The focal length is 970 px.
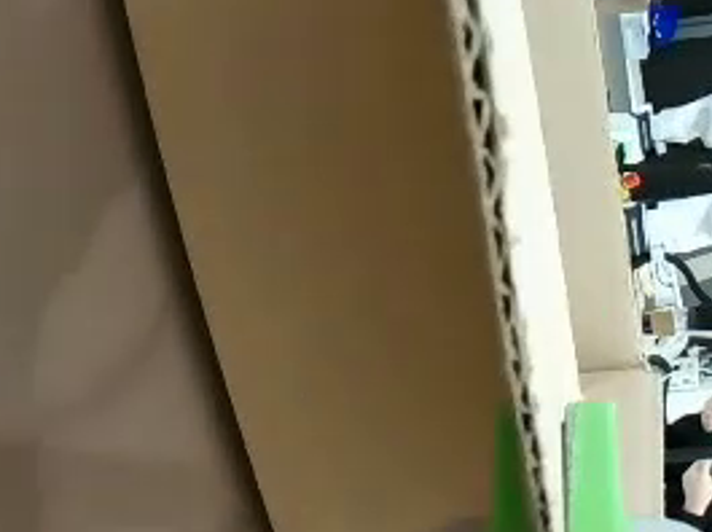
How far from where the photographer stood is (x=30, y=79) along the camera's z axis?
20.5cm

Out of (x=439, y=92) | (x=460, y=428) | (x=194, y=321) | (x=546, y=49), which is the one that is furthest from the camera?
(x=546, y=49)

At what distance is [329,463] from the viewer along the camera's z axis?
0.790 feet

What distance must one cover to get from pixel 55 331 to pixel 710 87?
4.635 metres

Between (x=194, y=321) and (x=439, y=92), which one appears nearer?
(x=439, y=92)

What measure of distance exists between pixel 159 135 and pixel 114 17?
0.113 ft

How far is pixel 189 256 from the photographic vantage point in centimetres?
24.4

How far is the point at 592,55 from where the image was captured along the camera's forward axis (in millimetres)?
447

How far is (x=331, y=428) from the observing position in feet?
0.773

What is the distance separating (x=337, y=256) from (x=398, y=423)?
42 millimetres

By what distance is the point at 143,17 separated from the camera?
0.715 ft

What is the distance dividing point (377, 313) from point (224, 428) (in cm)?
8.4

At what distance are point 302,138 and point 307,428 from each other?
7.5 centimetres

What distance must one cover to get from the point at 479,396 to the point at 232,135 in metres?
0.080

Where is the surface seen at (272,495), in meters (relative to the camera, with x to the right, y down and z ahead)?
(-0.023, 0.062, 0.257)

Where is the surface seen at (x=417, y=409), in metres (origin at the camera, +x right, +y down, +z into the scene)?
(0.014, 0.033, 0.219)

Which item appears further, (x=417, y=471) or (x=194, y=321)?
(x=194, y=321)

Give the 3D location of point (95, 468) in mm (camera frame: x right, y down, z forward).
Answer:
(-61, 47, 218)

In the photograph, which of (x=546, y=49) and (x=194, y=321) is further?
(x=546, y=49)

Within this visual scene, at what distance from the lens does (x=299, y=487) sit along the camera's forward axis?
9.84 inches

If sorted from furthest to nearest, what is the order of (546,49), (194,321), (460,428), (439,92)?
(546,49) > (194,321) > (460,428) > (439,92)

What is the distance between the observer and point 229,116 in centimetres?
21.5

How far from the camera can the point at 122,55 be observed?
0.241 meters
